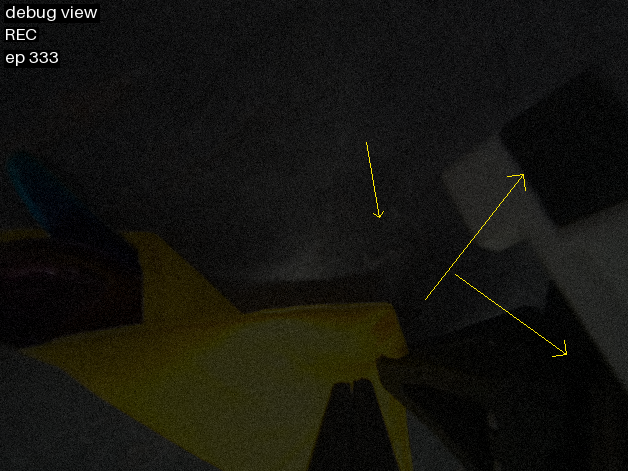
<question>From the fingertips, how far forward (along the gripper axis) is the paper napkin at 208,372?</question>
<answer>It's 2.3 cm.</answer>
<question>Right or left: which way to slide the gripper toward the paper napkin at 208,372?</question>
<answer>For the paper napkin at 208,372, it's left.</answer>
